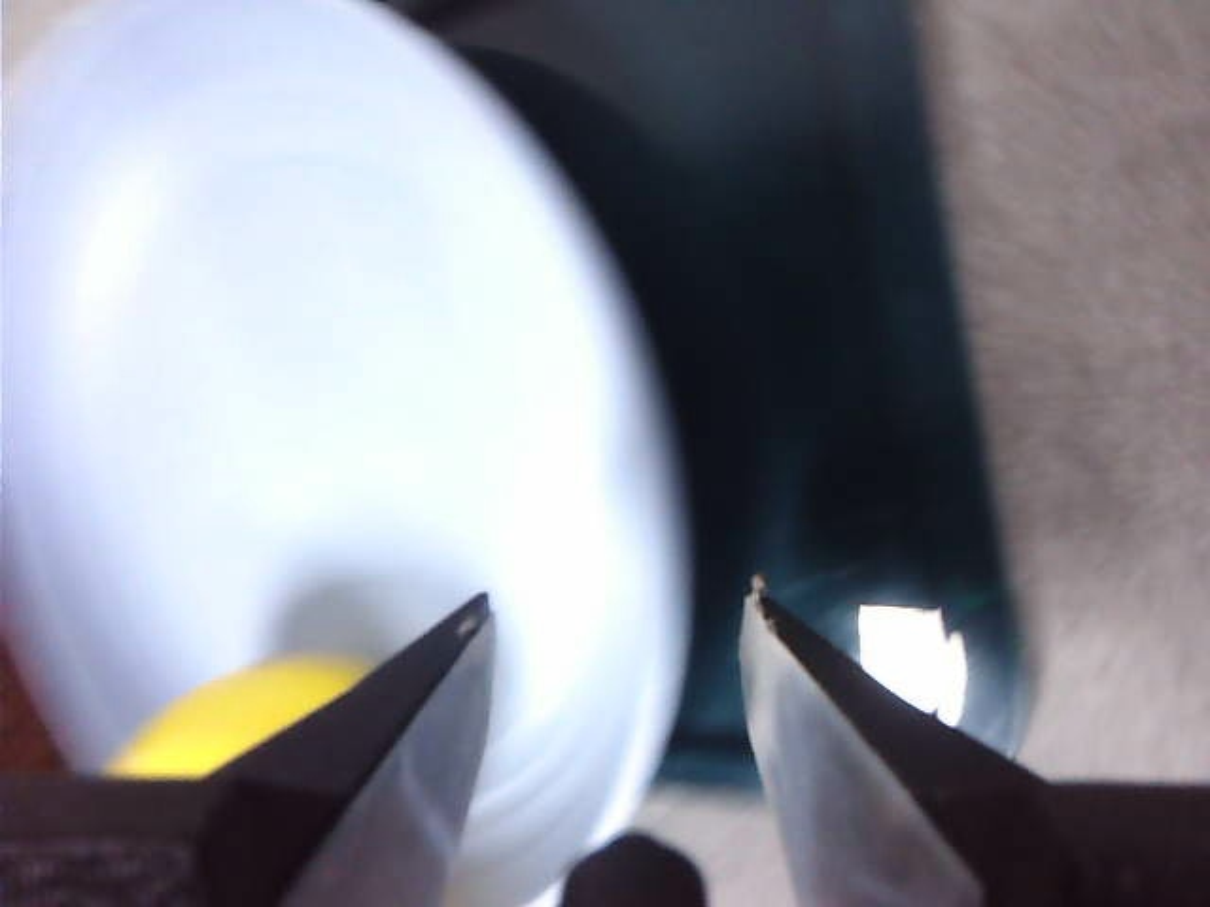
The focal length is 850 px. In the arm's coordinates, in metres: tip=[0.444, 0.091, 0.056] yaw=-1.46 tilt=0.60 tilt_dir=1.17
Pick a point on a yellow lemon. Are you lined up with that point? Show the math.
Yellow lemon: pixel (216, 722)
Where the gripper would land, going straight down: (723, 601)
Offset right in the image ≈ -0.081 m
Offset up in the image ≈ -0.025 m
Image right, in the arm's axes = (cos(yaw), sin(yaw)) = (cos(-1.46), sin(-1.46)) = (0.111, -0.994)
Image up, in the arm's axes = (-sin(yaw), cos(yaw)) = (0.994, 0.111)
Move = offset right × image right + offset up × image up = -0.081 × (0.111, -0.994) + (-0.025) × (0.994, 0.111) = (-0.034, 0.078) m
New position = tip + move = (0.444, 0.091) + (-0.034, 0.078) = (0.410, 0.169) m
Length of the move = √((-0.034)² + 0.078²) = 0.085 m
Lined up (within 0.02 m)? 0.085 ≥ 0.02, so no
